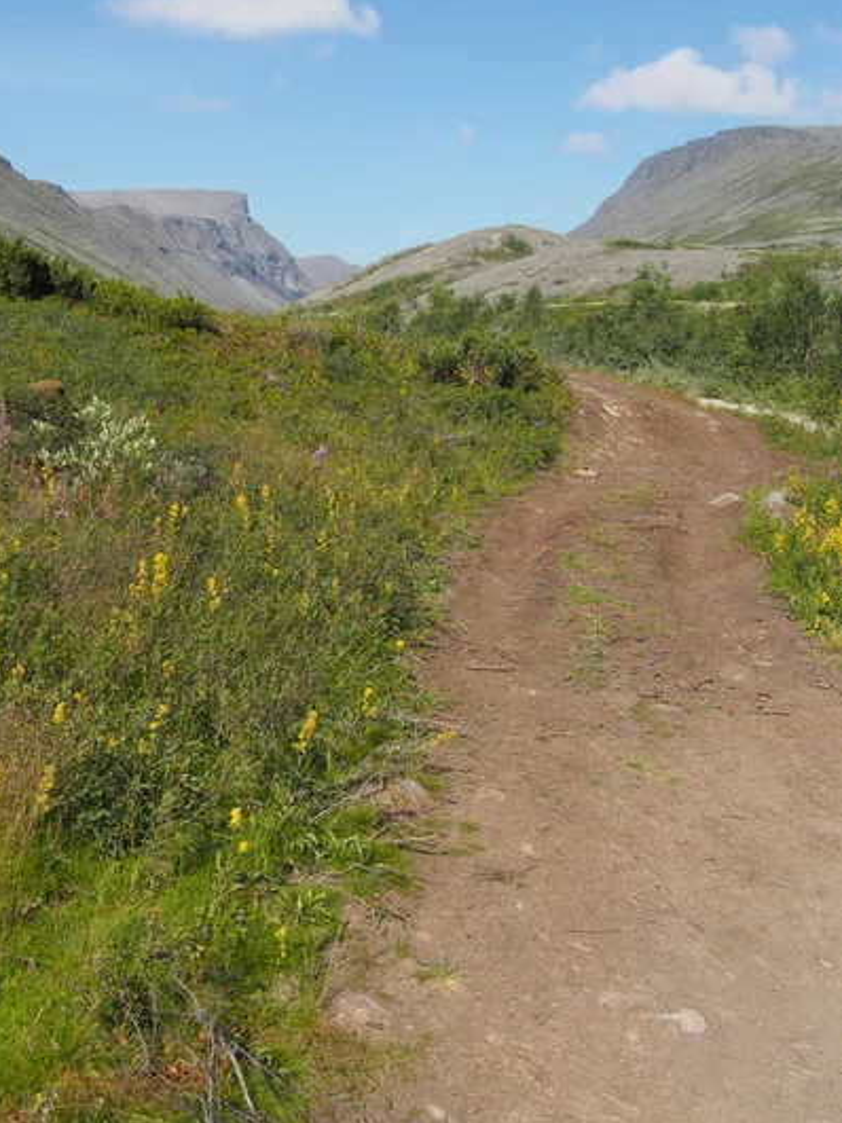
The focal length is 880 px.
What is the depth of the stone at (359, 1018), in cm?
328.7
